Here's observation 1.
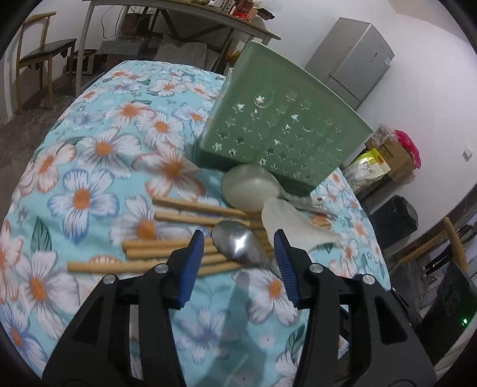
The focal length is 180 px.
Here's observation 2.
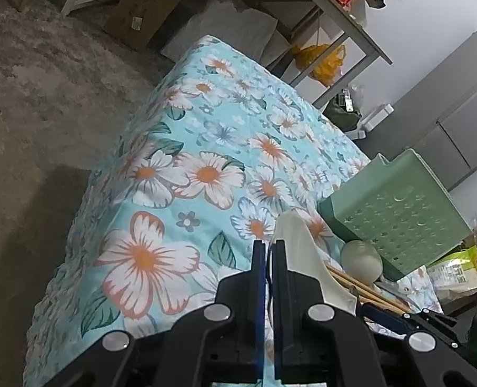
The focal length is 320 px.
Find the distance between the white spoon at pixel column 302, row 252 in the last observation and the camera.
roughly 154 millimeters
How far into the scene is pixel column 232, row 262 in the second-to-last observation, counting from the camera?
roughly 143 millimeters
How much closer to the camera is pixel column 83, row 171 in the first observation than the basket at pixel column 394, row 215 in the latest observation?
233 millimeters
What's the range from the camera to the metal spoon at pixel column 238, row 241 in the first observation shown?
roughly 156 millimeters
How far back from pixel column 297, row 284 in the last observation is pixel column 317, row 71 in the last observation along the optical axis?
roughly 1822 millimeters
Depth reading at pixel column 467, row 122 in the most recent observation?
roughly 1781 millimeters
